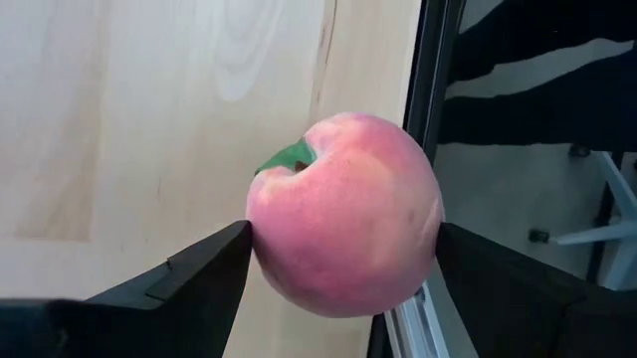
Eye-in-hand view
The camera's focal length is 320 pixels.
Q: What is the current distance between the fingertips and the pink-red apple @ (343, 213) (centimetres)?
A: ~2.2 centimetres
